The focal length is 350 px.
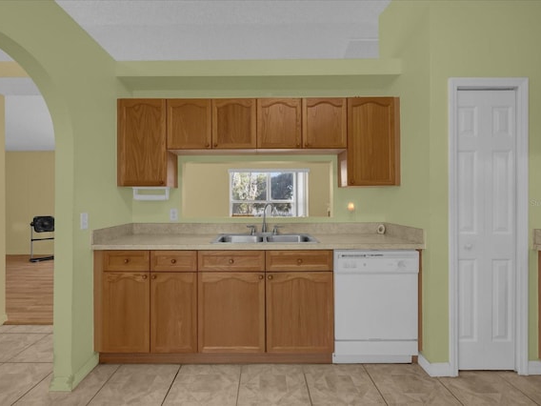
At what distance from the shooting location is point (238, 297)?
8.57 feet

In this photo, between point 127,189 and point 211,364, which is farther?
point 127,189

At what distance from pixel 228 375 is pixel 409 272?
1516mm

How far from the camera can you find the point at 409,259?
262 centimetres

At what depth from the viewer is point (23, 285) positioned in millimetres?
5124

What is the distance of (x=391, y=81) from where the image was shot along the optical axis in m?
3.13

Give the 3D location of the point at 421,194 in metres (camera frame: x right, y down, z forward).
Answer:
(1.12, -0.06, 2.62)

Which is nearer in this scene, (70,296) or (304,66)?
(70,296)

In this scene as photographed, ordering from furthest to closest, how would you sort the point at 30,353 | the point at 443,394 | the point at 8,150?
the point at 8,150
the point at 30,353
the point at 443,394

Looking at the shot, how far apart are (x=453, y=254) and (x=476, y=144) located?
798mm

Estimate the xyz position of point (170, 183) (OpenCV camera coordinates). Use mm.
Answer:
(-905, -175, 3121)

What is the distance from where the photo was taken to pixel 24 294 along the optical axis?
4629 mm

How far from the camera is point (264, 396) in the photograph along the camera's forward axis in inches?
86.8

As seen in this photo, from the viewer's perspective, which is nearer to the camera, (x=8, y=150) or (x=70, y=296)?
(x=70, y=296)

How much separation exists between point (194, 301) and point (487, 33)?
2.85 metres

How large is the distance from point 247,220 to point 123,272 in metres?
1.20

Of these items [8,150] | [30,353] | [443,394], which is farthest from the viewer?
[8,150]

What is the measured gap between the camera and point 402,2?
2.87 metres

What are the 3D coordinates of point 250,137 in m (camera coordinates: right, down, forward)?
(-0.18, -0.56, 3.00)

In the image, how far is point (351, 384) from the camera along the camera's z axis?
2.36 metres

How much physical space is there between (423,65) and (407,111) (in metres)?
0.39

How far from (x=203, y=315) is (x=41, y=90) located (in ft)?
6.19

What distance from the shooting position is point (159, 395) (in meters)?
2.21
